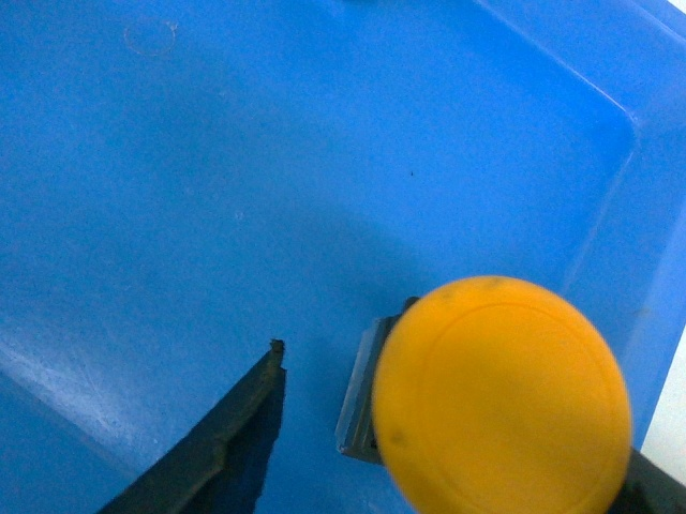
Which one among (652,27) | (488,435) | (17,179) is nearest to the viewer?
(488,435)

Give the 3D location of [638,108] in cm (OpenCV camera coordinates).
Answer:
(12.1, -6.8, 17.9)

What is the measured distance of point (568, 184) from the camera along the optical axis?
0.171 m

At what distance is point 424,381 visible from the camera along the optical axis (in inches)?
2.54

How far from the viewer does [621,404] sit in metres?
0.065

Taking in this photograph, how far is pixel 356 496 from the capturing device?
0.116 metres

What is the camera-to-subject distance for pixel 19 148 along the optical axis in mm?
132

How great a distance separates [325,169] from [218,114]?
41mm

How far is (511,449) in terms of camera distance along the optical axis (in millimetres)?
63

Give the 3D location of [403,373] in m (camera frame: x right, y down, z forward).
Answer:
(0.008, 0.016, 0.066)

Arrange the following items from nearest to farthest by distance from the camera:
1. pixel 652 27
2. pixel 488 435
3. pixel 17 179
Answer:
1. pixel 488 435
2. pixel 17 179
3. pixel 652 27

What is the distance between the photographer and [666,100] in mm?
170

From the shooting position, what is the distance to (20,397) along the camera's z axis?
0.115 m

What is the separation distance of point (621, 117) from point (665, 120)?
0.016 meters

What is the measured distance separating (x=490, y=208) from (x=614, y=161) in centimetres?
6.4

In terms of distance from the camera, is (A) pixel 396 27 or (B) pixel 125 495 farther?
(A) pixel 396 27

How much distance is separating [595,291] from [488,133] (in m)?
0.071

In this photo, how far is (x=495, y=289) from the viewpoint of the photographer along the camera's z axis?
0.067 m

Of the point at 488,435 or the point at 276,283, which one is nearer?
the point at 488,435

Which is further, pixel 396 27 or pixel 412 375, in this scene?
pixel 396 27

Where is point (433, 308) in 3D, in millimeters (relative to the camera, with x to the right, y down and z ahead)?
(13, 6, 67)

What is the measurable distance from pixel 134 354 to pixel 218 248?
0.129 feet

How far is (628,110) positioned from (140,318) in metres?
0.206
